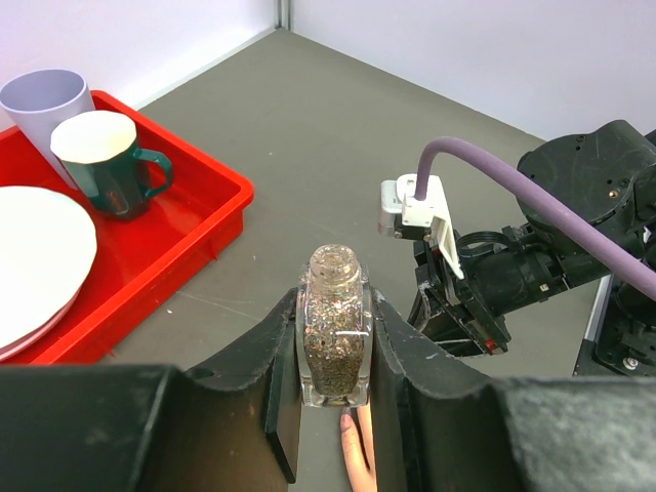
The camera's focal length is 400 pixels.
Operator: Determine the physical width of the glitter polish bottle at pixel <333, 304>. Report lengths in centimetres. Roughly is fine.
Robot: 2 centimetres
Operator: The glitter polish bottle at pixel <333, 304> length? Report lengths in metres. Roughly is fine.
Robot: 0.05 metres
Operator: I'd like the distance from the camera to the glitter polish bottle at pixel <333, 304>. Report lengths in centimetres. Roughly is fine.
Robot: 11 centimetres
